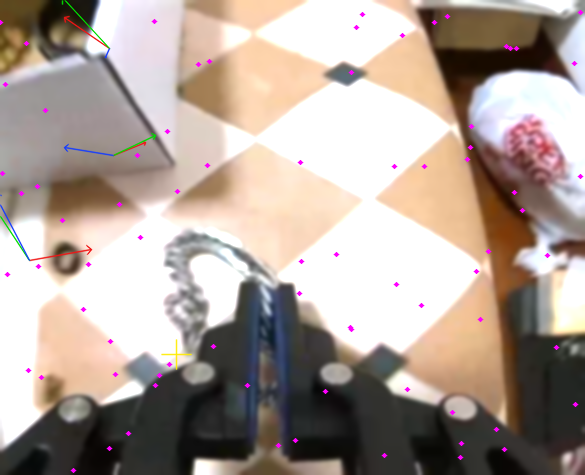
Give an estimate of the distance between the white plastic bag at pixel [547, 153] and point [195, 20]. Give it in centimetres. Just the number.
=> 45.3
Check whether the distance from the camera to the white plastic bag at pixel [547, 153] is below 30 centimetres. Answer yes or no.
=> No.
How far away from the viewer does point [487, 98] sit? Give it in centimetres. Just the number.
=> 55.6
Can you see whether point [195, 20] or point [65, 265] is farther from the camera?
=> point [195, 20]
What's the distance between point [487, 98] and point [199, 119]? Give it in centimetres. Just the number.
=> 55.8
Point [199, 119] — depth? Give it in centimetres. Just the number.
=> 15.7
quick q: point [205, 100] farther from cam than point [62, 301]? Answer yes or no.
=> Yes.
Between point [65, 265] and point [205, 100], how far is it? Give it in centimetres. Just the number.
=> 9.1
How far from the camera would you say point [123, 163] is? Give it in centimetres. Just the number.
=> 14.5
